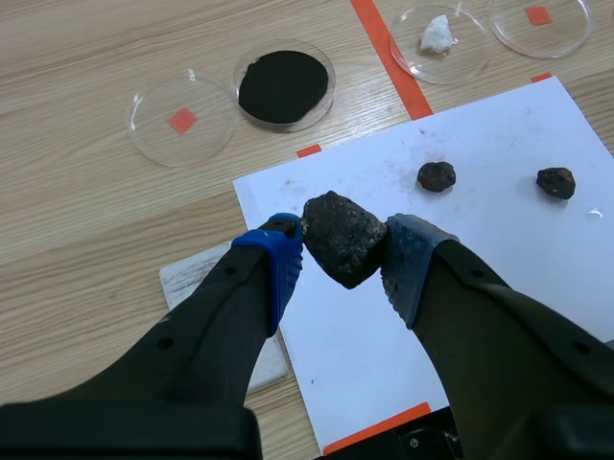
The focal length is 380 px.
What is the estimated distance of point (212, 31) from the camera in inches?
13.91

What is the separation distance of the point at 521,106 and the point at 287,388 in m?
0.300

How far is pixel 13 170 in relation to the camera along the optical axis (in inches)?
12.24

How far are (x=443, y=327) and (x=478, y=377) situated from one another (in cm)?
1.8

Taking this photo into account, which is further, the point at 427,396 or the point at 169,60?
the point at 169,60

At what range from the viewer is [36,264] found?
0.935ft

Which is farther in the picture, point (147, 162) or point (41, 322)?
point (147, 162)

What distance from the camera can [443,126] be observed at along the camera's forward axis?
1.040 feet

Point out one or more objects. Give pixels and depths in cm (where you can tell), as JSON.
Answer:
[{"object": "white streak plate", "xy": [196, 278]}, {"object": "white paper sheet", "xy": [508, 240], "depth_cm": 28.5}]

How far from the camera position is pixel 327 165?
30.7 centimetres

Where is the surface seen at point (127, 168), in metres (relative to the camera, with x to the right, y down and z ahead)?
(-0.151, -0.057, 0.309)

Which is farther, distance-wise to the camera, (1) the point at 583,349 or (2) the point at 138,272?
(2) the point at 138,272

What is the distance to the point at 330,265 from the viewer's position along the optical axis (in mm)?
139

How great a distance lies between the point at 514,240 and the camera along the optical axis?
0.936ft

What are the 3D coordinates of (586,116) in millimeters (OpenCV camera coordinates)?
(236, -103, 319)

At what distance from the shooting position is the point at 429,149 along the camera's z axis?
310 millimetres

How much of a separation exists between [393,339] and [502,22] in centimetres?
31.3

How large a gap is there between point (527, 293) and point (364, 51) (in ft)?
0.814
